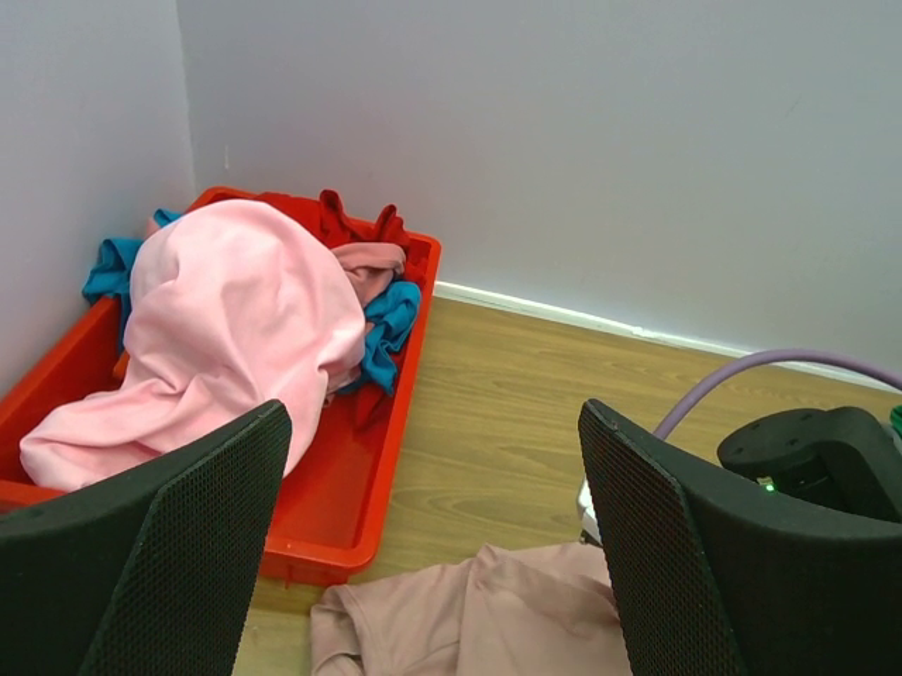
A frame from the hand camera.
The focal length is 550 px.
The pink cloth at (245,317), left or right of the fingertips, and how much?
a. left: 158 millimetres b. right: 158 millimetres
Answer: a
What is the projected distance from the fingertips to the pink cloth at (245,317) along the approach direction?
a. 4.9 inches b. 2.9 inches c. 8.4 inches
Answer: c
